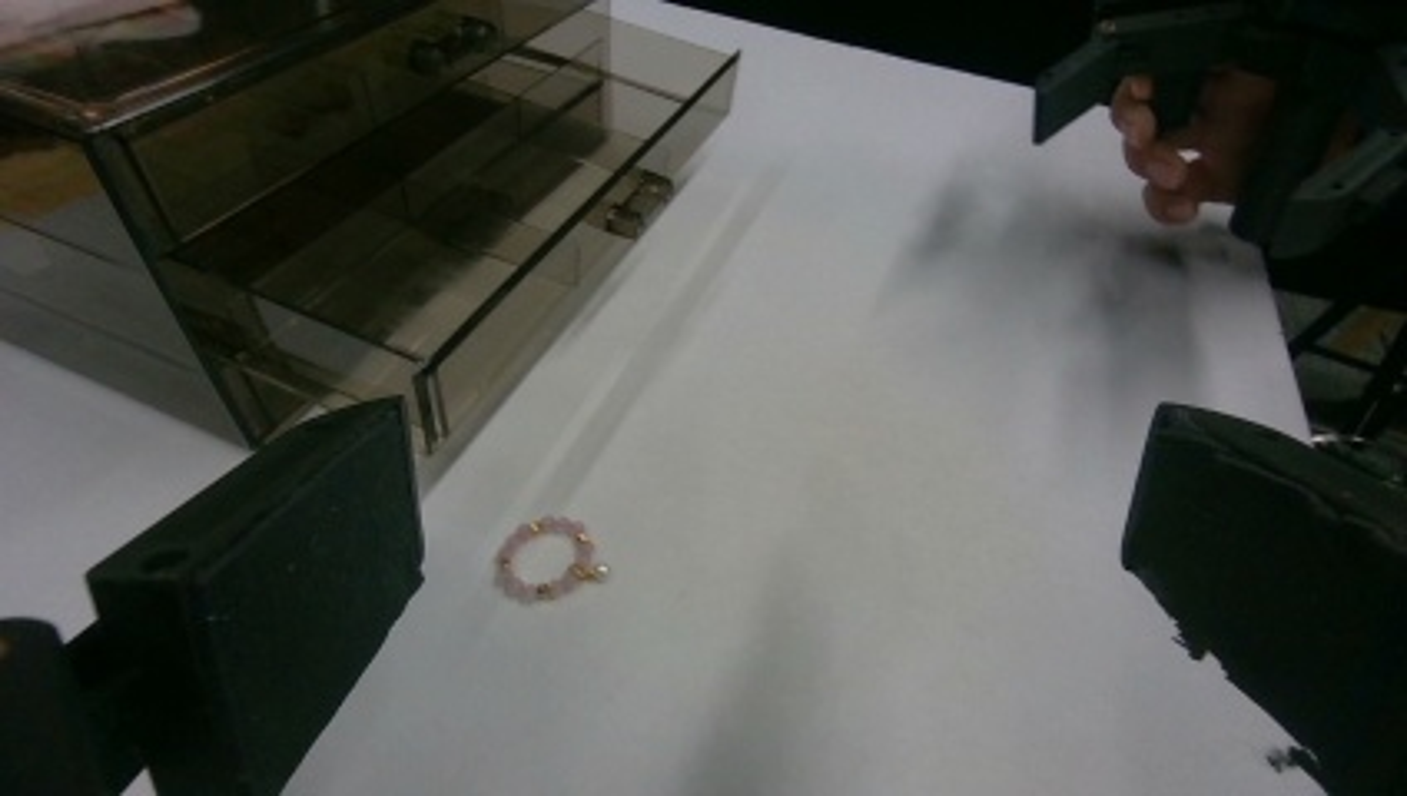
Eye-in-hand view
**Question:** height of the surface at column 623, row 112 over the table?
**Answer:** It's 1.9 cm up.

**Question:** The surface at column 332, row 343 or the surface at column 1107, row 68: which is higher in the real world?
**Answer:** It's the surface at column 1107, row 68.

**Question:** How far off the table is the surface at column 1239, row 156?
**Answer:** Its height is 5.4 cm.

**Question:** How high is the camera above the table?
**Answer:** It's 18.9 cm up.

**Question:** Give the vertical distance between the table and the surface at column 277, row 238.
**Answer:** It's 5.9 cm up.

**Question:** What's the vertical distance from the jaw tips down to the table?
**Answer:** The tips are 10.2 cm up.

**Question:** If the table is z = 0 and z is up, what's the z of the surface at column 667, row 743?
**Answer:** It's 0.0 cm up.

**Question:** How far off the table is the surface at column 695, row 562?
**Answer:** Its height is 0.0 cm.

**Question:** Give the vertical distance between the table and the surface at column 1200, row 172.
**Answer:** Its height is 4.5 cm.

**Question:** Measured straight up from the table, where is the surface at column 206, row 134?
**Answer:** Its height is 9.3 cm.

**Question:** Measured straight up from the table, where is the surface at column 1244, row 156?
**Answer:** It's 5.5 cm up.

